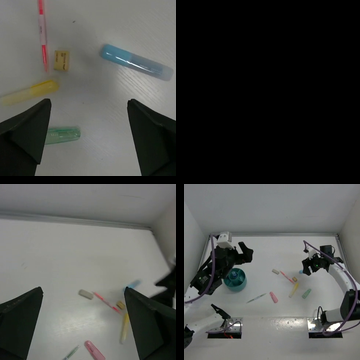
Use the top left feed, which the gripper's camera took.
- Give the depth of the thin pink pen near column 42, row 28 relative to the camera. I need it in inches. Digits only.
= 10.5
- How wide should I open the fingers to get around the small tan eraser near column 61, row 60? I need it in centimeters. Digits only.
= 2.4
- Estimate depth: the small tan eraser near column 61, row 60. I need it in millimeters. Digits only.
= 261
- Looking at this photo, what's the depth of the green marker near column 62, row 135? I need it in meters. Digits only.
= 0.283
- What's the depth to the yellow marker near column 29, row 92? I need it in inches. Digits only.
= 10.8
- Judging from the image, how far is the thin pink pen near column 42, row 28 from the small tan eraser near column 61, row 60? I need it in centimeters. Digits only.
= 6.3
